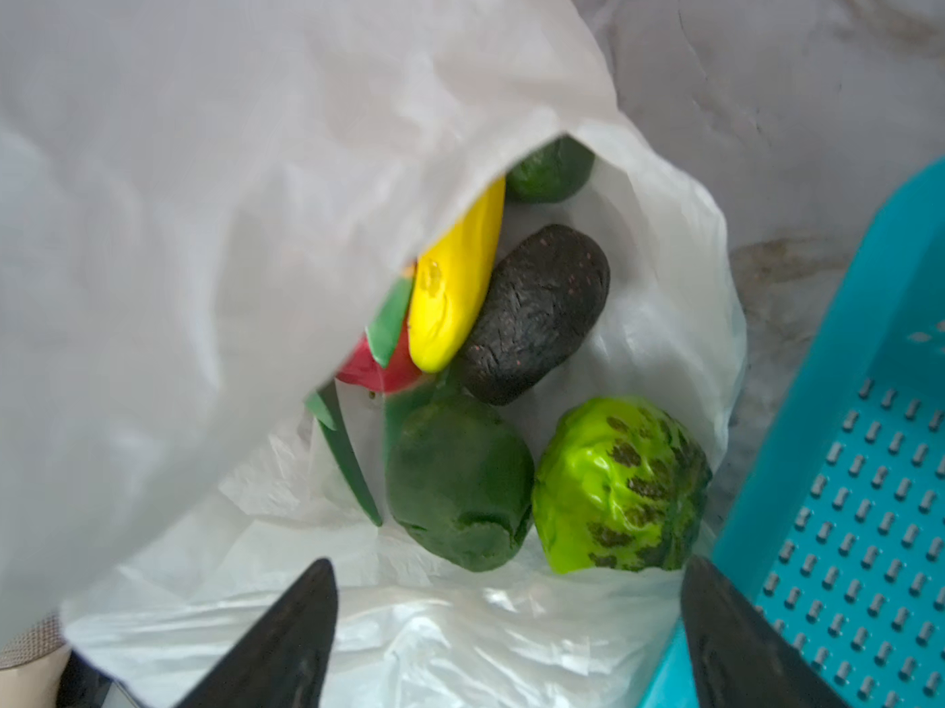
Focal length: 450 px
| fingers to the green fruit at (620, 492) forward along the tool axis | 5cm |
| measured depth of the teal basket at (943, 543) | 18cm |
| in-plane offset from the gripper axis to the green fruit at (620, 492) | 4cm to the right and 3cm down |
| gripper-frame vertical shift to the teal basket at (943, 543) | 7cm down |
